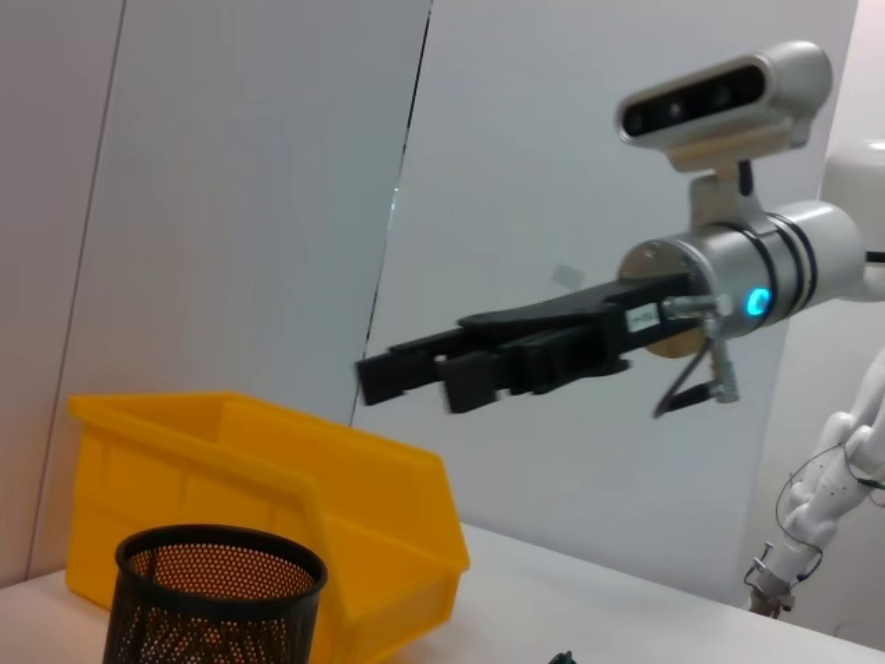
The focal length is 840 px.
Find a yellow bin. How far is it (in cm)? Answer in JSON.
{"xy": [231, 459], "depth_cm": 45.2}
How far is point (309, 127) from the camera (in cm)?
72.6
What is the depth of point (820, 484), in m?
1.848
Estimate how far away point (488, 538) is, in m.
0.824
